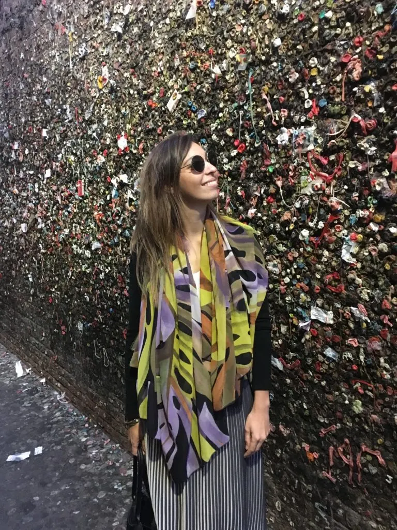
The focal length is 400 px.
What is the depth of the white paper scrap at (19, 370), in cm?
487.5
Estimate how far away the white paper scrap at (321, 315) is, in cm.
173.4
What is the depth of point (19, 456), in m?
3.162
